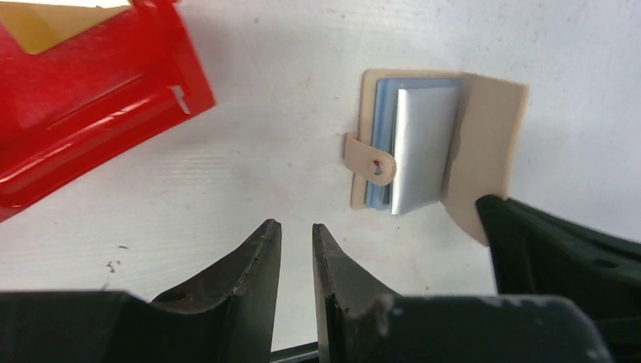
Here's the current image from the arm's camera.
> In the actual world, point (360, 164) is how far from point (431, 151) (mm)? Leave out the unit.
55
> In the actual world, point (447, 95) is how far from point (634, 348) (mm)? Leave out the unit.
169
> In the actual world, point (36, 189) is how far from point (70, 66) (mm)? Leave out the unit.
63
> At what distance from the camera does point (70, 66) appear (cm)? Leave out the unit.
17
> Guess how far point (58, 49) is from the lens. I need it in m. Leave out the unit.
0.17
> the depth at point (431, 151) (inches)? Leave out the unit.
10
